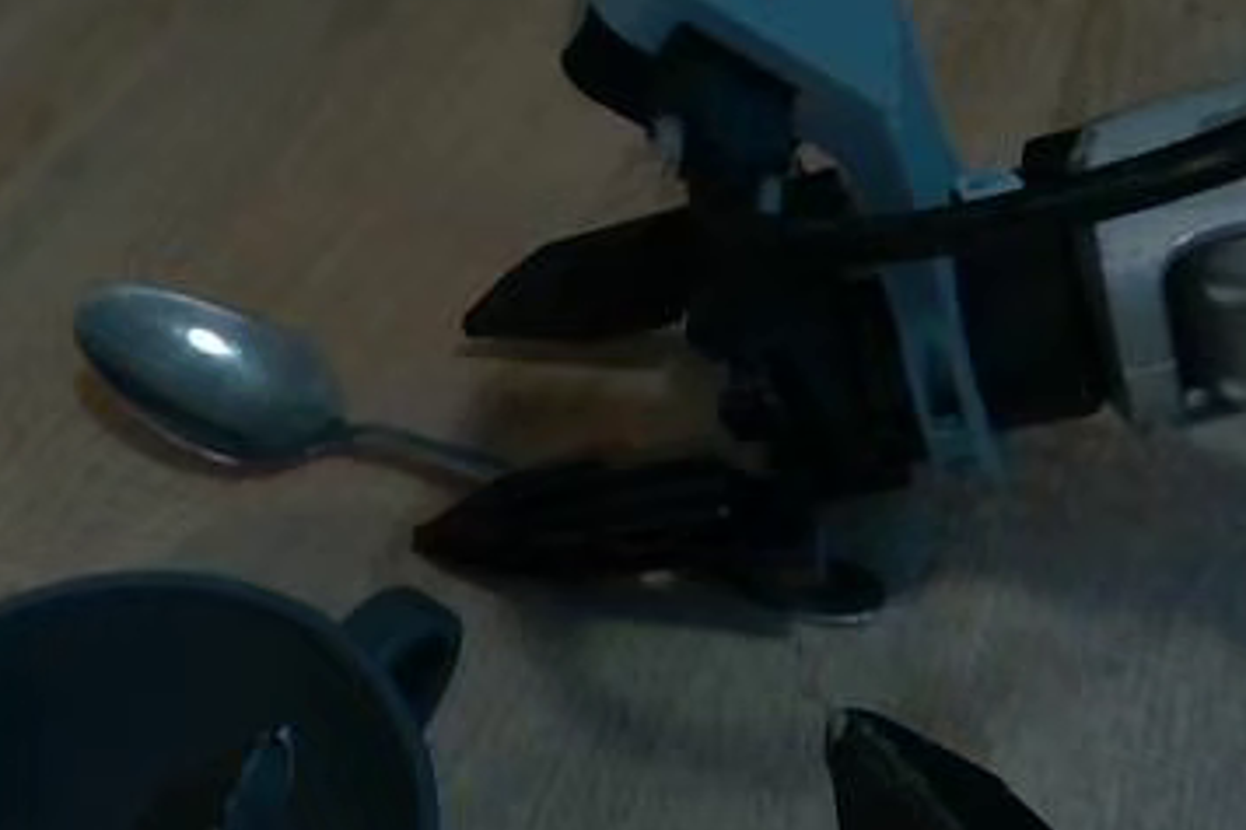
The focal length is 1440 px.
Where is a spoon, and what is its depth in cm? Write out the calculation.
Pixel: (236, 386)
Edge pixels: (265, 466), (307, 340)
Size in pixels = √((307 − 265)² + (466 − 340)²) = 133 px
Actual size ≈ 3.1 cm
Distance from the camera = focal length × actual size / size in pixels = 1440 × 3.1 / 133 = 33.6 cm
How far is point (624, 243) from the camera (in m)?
0.313
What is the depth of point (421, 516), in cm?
31.4
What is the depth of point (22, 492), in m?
0.328
